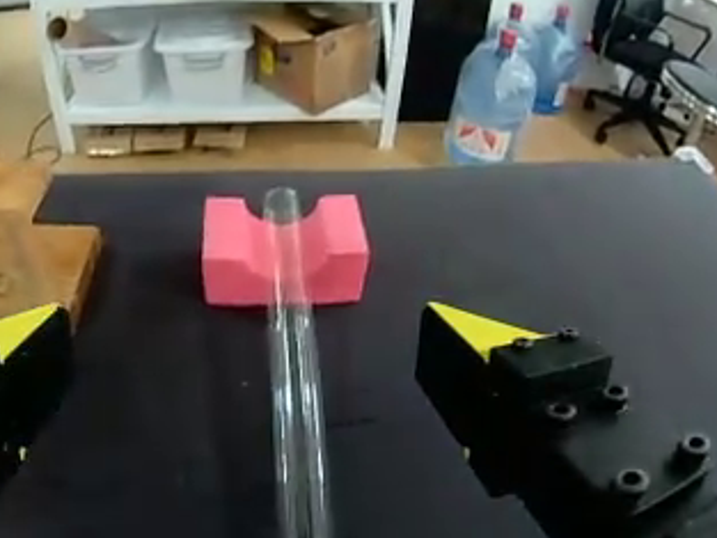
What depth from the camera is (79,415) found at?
18.4cm

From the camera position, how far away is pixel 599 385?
82 mm

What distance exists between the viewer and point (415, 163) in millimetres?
1634

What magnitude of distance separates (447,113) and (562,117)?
617 mm

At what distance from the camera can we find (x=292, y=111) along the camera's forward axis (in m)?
1.480

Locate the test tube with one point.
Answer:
[294,388]

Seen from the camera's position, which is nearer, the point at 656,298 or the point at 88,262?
the point at 88,262

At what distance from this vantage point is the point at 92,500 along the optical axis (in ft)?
0.530

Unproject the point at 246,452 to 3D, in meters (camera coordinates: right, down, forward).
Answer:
(-0.043, 0.080, 0.193)

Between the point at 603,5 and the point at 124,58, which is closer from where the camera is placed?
the point at 124,58

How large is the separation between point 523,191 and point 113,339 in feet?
0.937

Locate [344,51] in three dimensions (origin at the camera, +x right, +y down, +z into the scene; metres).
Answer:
(-0.029, -0.667, 1.390)

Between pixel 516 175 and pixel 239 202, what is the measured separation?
0.219 meters

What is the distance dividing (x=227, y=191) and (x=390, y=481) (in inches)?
8.03

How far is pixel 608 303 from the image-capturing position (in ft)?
0.898

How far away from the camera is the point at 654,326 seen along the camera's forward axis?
263mm

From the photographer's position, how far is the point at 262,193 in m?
0.304

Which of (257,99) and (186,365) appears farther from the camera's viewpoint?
(257,99)
